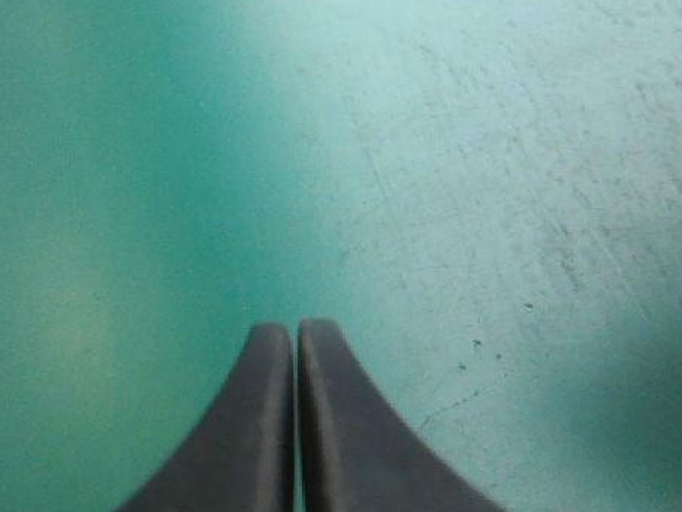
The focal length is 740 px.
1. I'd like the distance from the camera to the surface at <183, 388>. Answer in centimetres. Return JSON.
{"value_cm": 36.7}
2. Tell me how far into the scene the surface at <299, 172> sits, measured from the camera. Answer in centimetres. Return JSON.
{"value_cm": 41.3}
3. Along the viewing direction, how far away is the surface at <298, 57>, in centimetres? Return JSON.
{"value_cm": 45.1}
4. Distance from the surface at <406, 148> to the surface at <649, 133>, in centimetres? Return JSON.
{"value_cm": 12.3}
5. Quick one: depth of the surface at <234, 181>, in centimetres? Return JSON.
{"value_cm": 41.6}
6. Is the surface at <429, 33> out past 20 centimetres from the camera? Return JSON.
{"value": true}
